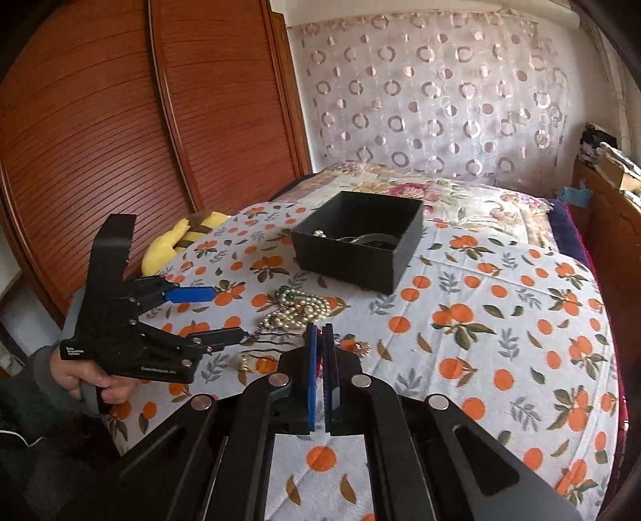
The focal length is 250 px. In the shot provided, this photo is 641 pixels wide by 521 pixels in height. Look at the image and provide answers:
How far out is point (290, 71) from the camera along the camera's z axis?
170.5cm

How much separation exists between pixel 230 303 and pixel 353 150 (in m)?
2.167

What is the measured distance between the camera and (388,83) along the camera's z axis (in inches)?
59.91

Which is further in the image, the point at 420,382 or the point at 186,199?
the point at 186,199

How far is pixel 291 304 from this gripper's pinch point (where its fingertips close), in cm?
13.9

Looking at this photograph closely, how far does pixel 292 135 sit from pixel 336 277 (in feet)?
4.230

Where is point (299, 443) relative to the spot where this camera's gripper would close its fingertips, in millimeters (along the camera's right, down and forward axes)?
(-15, 92, 21)

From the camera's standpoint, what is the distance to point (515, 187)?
1444 millimetres

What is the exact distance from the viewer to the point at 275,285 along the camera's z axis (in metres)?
0.301

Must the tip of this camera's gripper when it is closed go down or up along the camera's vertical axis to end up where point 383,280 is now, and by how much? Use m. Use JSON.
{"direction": "up", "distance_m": 0.026}

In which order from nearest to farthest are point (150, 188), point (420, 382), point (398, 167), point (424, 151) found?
point (420, 382) < point (150, 188) < point (424, 151) < point (398, 167)

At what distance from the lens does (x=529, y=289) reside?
0.212 m

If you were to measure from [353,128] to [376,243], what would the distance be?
6.737ft

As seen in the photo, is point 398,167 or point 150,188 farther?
point 398,167

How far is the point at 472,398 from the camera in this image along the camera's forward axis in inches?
5.80

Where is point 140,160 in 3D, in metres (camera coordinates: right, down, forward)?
(-0.648, -0.400, 0.660)

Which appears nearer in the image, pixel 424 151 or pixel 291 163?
pixel 291 163

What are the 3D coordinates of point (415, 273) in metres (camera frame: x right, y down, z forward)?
(0.112, 0.004, 0.273)

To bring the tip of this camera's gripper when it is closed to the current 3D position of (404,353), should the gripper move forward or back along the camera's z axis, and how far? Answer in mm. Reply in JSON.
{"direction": "forward", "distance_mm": 68}

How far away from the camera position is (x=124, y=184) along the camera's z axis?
0.631 metres

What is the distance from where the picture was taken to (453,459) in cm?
4.1

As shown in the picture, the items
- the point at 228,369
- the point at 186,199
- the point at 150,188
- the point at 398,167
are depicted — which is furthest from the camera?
the point at 398,167

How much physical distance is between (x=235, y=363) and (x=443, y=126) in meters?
2.097

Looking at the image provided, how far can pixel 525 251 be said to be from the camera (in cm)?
26.0

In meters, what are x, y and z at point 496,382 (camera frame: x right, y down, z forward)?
(0.148, 0.093, 0.150)

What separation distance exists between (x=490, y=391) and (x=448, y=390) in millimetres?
39

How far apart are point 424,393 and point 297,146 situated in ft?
4.815
